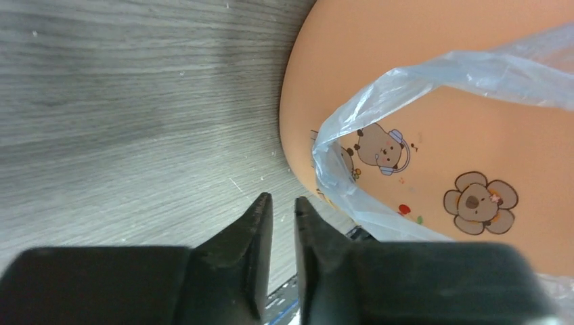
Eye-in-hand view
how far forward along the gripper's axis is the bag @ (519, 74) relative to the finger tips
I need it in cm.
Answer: That'd be 0.8 cm.
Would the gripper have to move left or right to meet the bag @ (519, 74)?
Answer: I'm going with right.
